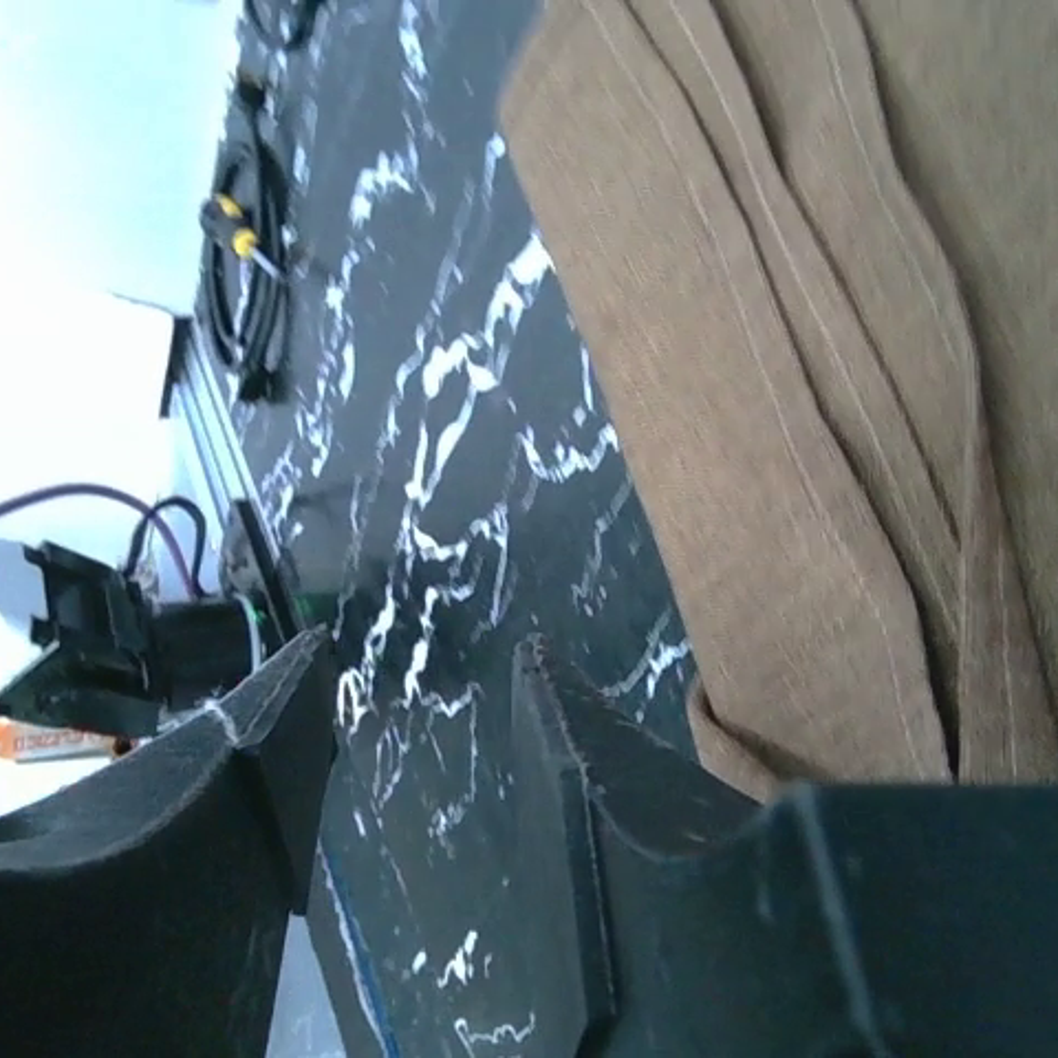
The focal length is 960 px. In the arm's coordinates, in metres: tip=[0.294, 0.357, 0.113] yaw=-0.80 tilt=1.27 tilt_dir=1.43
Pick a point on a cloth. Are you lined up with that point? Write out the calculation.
Cloth: at (975, 247)
Going straight down, the gripper lands at: (830, 620)
Error right in the image ≈ 0.027 m
Error up in the image ≈ 0.068 m
Image right, in the arm's axes = (cos(yaw), sin(yaw)) = (cos(-0.80), sin(-0.80)) = (0.697, -0.717)
Image up, in the arm's axes = (-sin(yaw), cos(yaw)) = (0.717, 0.697)
Move = error right * image right + error up * image up = 0.027 * (0.697, -0.717) + 0.068 * (0.717, 0.697) = (0.068, 0.028) m
New position = tip + move = (0.294, 0.357) + (0.068, 0.028) = (0.362, 0.385) m
Distance to move = sqrt(0.068^2 + 0.028^2) = 0.074 m
Lined up (within 0.02 m)? 0.074 >= 0.02, so no
